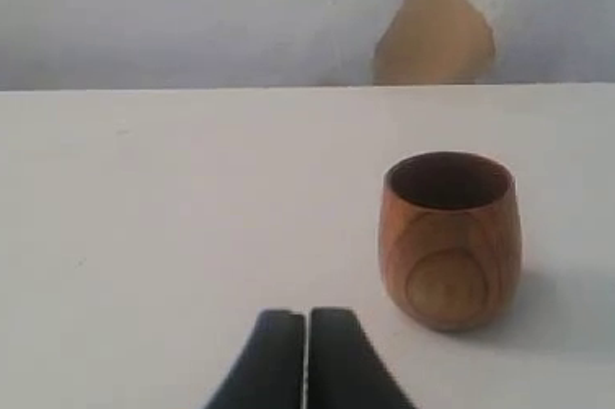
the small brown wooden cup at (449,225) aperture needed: 72 millimeters
